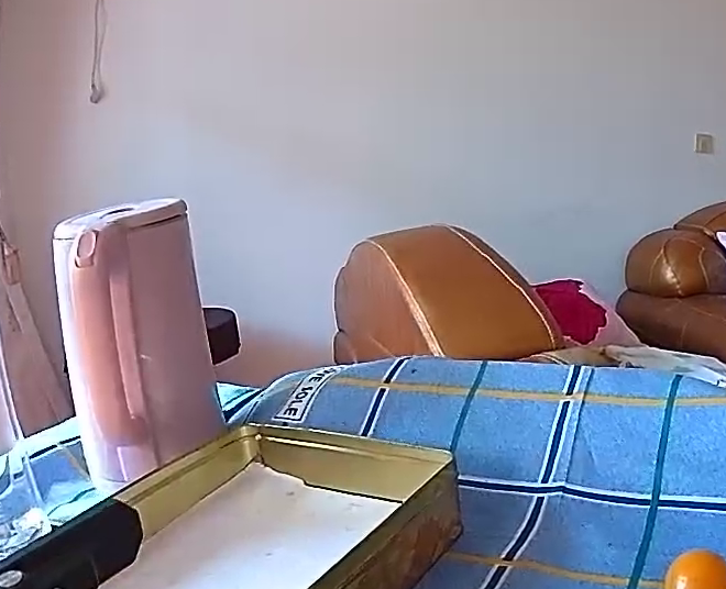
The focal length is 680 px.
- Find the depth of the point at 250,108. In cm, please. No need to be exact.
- 256 cm
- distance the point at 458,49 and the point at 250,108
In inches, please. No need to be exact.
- 33 in
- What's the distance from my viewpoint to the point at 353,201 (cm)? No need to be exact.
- 265 cm
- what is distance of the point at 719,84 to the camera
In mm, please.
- 2685 mm
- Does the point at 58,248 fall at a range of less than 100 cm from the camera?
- yes
